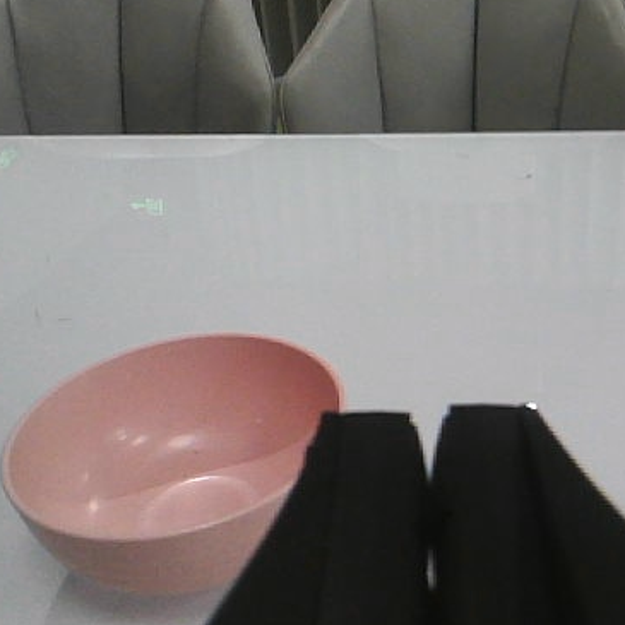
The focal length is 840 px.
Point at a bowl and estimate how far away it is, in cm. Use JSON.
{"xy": [168, 452], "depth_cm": 39.9}
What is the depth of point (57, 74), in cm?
121.6
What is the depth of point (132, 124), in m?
1.257
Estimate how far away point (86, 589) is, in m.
0.353
